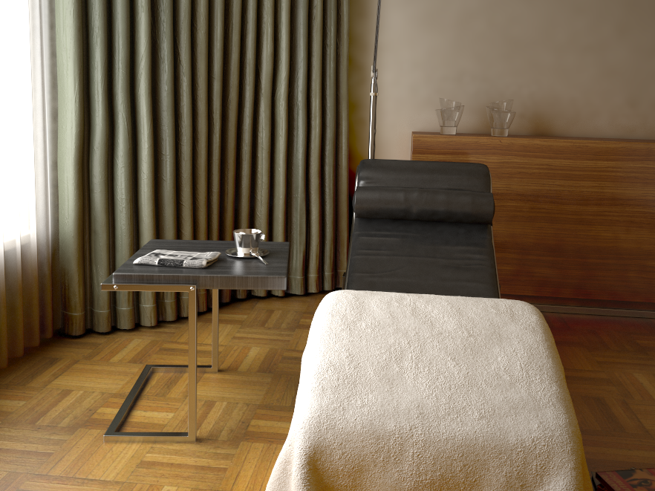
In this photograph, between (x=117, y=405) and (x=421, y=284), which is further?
(x=421, y=284)

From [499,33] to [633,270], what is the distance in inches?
57.4

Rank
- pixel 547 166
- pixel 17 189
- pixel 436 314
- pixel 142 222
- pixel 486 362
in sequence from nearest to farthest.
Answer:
pixel 486 362 → pixel 436 314 → pixel 17 189 → pixel 142 222 → pixel 547 166

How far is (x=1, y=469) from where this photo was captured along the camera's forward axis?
1.90 meters

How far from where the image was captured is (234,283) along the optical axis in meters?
1.99

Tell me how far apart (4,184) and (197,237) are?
94cm

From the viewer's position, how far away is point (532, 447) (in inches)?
54.8

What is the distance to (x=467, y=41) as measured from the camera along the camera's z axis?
361 centimetres

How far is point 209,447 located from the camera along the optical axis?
204 cm

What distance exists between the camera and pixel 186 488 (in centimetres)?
183

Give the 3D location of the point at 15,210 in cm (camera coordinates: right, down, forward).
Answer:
(-116, -13, 246)

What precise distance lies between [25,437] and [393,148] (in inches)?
96.0

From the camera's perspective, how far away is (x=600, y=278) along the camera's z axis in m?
3.36

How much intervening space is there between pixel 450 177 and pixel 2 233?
68.9 inches

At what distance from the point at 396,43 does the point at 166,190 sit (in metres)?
1.60

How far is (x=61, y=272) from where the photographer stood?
284cm

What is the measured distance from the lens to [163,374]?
255 centimetres

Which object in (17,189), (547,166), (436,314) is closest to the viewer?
(436,314)

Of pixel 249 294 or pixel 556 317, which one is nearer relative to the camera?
pixel 556 317

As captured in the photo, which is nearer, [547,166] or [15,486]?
[15,486]

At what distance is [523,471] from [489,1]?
2873 mm

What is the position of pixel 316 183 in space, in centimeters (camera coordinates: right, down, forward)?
(-6, -33, 349)

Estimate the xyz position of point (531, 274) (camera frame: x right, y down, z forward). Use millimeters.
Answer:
(1053, 148, 3399)
